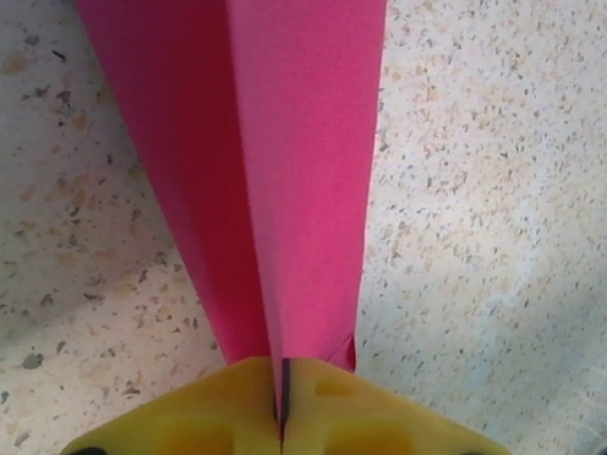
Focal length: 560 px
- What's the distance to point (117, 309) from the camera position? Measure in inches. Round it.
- About 4in from the camera.
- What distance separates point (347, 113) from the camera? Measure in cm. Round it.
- 13cm.
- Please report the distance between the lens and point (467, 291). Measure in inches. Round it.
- It's 8in away.
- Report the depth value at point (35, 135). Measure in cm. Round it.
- I'd say 9cm.
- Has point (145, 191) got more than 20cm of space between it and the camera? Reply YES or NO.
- NO
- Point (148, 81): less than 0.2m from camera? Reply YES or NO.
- YES
